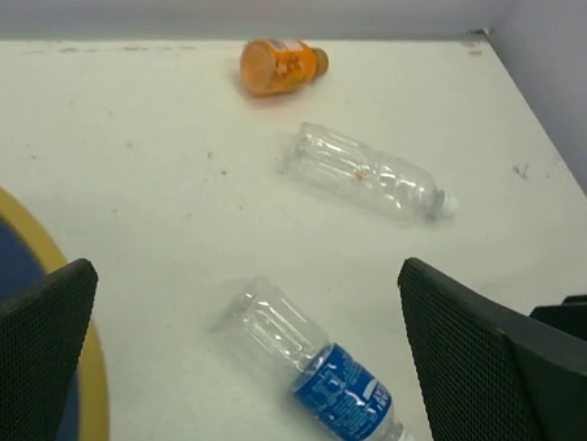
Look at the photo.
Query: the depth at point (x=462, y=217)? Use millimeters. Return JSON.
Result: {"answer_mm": 660}
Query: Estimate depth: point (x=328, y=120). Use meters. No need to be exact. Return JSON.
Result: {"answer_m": 0.67}
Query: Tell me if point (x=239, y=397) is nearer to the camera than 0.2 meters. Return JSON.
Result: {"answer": false}
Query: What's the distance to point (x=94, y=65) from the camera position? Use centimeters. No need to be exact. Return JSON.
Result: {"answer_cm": 59}
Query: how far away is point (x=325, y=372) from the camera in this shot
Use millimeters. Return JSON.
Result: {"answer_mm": 437}
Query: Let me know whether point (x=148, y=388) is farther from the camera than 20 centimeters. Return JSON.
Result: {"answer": true}
